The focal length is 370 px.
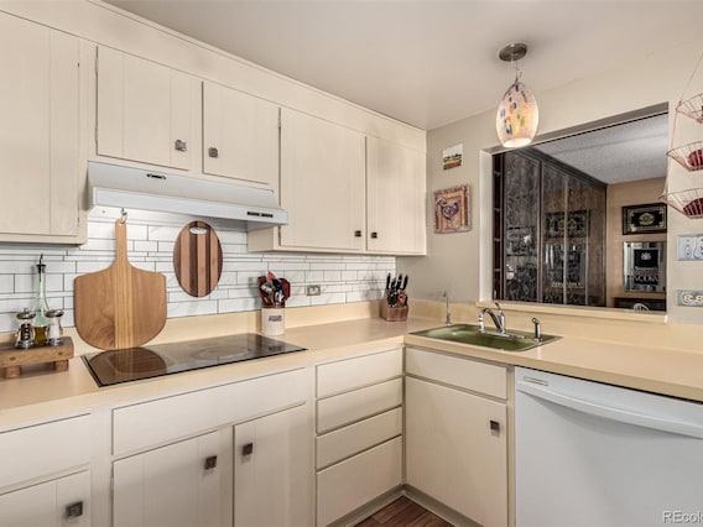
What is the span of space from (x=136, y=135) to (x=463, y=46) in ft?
4.82

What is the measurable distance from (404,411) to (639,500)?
103 cm

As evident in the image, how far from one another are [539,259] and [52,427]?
112 inches

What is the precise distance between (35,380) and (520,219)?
2.79 meters

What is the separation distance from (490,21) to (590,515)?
1.97 meters

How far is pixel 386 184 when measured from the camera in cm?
248

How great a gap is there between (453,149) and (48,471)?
2.58 meters

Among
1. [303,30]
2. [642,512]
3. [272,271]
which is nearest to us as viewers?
[642,512]

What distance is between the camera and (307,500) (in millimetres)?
1645

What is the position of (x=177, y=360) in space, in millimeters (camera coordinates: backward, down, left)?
(-1491, 391, 701)

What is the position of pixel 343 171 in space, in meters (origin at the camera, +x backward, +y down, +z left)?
(-2.23, -0.55, 0.05)

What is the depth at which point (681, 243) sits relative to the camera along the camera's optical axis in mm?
1669

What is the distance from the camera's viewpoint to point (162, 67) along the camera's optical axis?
1571 mm

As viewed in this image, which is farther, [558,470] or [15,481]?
[558,470]

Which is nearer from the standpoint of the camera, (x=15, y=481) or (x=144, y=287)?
(x=15, y=481)

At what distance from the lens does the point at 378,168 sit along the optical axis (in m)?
2.43

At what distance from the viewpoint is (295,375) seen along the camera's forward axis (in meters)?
1.61

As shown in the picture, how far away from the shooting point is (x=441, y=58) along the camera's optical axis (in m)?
1.80

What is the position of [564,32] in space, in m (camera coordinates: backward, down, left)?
(-1.60, -0.98, -0.91)

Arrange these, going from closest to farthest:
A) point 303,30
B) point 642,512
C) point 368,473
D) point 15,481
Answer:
point 15,481 < point 642,512 < point 303,30 < point 368,473

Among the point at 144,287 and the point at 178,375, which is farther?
the point at 144,287

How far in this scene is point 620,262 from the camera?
109 inches

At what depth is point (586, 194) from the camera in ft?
10.4
